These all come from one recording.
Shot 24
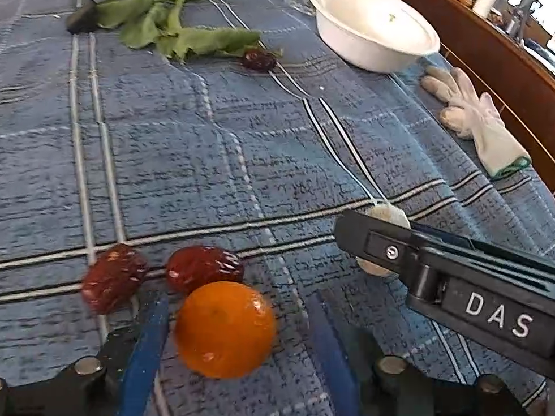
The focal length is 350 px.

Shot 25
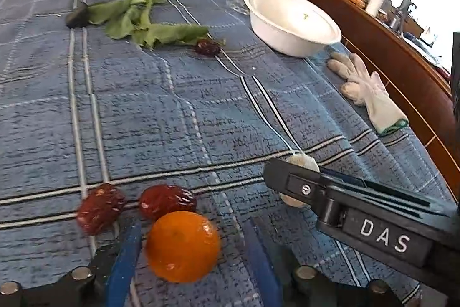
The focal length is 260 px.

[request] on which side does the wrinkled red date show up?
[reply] Left.
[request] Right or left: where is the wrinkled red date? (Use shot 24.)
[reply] Left.
